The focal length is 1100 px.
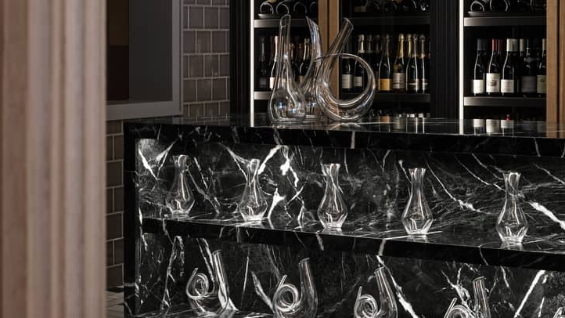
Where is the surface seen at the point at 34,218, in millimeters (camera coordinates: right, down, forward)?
(-132, 32, 605)

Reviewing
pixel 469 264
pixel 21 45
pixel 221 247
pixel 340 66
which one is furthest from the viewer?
pixel 340 66

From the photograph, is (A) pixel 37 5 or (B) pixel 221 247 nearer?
(A) pixel 37 5

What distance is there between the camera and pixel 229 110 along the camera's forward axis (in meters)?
7.60

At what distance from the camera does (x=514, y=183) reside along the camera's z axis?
4240 millimetres

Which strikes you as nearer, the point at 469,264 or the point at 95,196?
the point at 95,196

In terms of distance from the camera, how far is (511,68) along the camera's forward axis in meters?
6.40

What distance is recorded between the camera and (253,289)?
16.7ft

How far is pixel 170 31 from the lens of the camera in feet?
23.1

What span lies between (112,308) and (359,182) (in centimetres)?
197

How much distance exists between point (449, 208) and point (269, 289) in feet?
3.22

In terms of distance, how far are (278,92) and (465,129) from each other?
1.08 meters

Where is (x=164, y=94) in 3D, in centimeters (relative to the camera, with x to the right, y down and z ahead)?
(-75, -41, 713)

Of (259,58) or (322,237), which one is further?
(259,58)

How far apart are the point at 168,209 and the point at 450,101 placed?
2.11 m

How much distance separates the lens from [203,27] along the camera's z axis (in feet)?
23.9

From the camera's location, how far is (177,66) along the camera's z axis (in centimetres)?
710

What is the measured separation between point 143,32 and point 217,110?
0.77 meters

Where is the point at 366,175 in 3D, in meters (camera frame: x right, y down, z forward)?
(0.36, 0.07, 4.76)

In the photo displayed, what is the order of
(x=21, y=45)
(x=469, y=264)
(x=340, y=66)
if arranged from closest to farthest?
1. (x=21, y=45)
2. (x=469, y=264)
3. (x=340, y=66)

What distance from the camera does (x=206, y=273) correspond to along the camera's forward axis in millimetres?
5177

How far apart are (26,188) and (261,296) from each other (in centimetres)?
451

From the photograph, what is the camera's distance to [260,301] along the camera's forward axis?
507 centimetres
